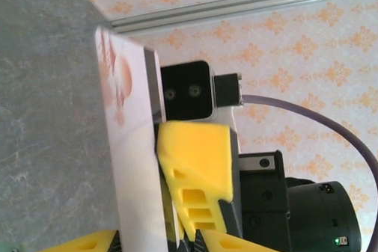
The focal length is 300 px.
how much sideways and how much vertical for the gripper to target the white card at 132,142
Give it in m. No need to be exact.
Answer:
0.01 left; 0.03 up
In this picture, how far from the camera is the white card at 132,142? Give it in m. No need to be exact. Just the number.
Answer:
0.09
